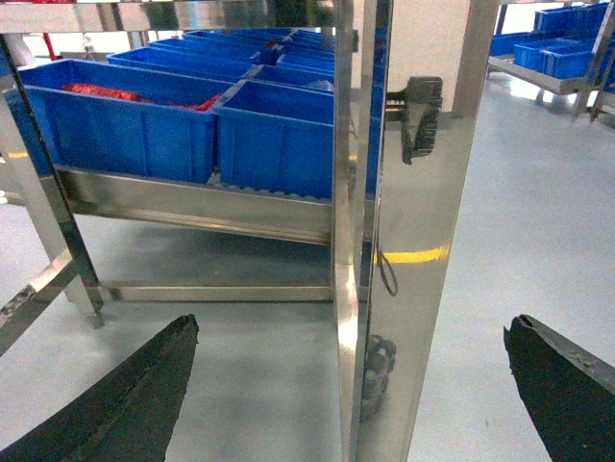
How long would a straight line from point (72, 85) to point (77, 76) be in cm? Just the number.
5.2
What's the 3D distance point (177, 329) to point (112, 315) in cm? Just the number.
96.5
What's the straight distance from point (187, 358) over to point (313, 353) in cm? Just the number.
76.9
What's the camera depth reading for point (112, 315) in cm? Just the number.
93.1
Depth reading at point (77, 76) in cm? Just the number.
105.3
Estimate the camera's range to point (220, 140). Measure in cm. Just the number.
82.7
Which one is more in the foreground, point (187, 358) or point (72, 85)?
point (187, 358)
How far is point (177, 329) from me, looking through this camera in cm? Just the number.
9.3
